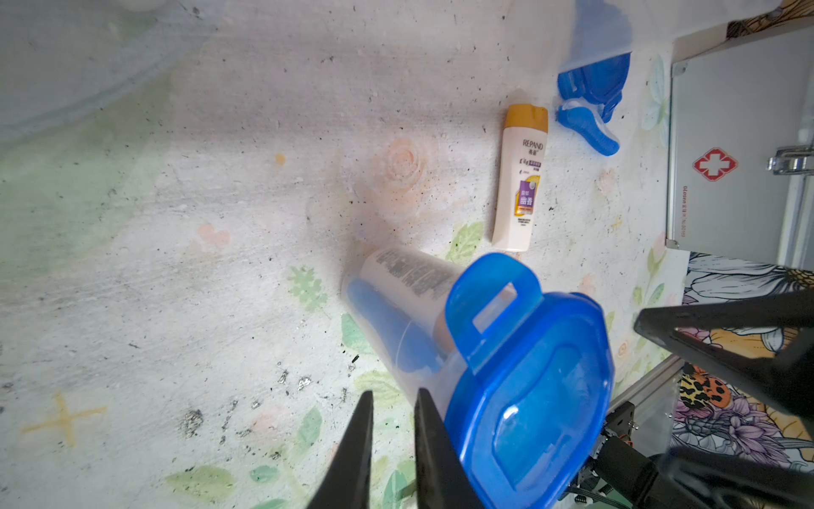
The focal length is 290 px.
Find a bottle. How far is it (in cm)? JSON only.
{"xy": [524, 131], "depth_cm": 24.4}
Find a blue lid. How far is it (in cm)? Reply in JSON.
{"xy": [530, 401], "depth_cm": 9.8}
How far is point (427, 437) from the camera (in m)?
0.073
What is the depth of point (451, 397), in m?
0.089
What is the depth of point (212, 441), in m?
0.191
